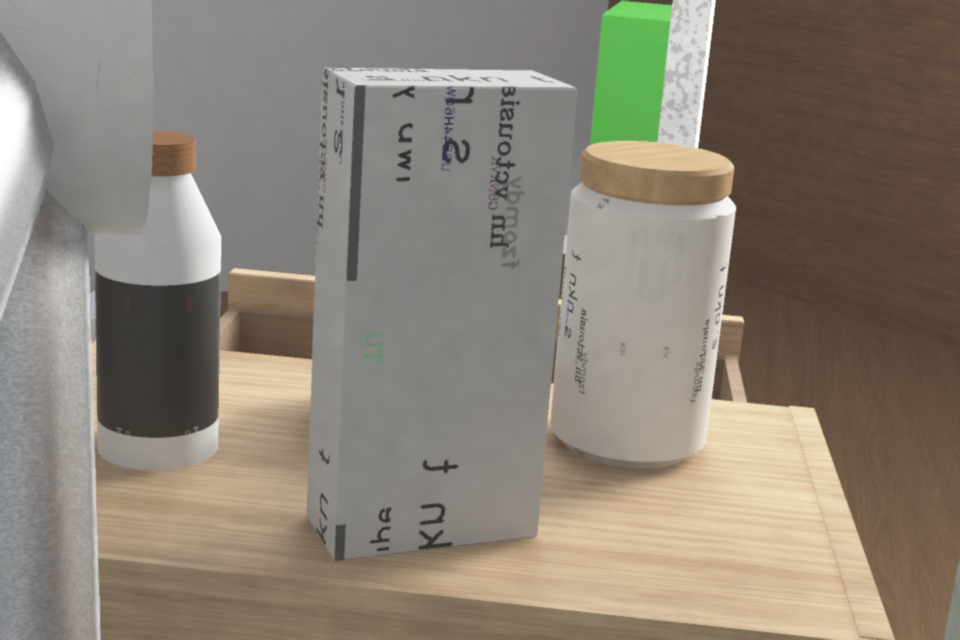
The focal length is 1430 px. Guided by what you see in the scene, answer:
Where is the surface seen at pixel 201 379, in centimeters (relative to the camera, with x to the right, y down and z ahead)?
(-11.8, 2.5, 60.5)

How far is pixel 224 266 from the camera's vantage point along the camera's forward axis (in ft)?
14.79

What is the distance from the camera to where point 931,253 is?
14.715 feet

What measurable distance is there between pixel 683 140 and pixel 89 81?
1529 millimetres

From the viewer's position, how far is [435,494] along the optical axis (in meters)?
0.55

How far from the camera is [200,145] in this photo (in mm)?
4327

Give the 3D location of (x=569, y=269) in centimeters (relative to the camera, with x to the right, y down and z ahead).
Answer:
(4.0, -2.3, 63.7)

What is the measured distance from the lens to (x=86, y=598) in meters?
0.39

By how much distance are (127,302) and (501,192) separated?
171mm

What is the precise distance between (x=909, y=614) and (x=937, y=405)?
50.70 inches

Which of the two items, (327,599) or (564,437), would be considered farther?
(564,437)

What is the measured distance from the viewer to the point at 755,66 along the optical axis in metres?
4.88

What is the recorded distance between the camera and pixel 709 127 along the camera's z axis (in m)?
5.07

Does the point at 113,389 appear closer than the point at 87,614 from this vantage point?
No

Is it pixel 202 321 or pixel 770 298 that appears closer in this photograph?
pixel 202 321

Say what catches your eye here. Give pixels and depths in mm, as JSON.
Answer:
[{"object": "jar", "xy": [642, 302], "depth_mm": 614}]

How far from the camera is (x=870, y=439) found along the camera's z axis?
3.70 meters

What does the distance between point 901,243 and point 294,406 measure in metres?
4.14
